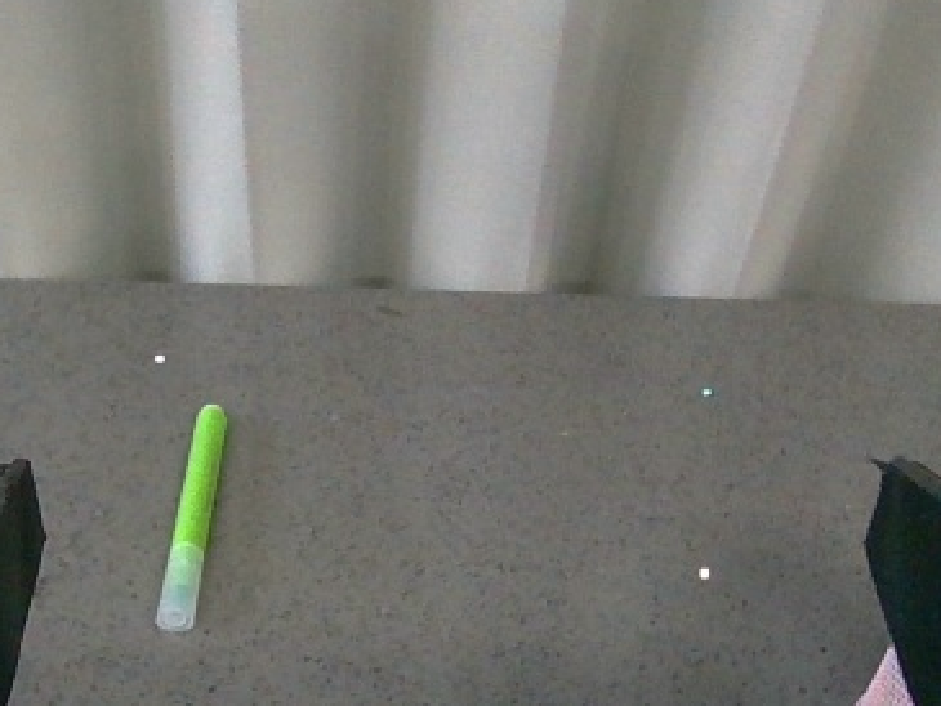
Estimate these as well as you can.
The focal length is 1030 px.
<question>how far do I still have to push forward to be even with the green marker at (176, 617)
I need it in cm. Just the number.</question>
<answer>22.7</answer>
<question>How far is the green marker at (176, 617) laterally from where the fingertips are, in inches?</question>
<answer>3.2 left</answer>
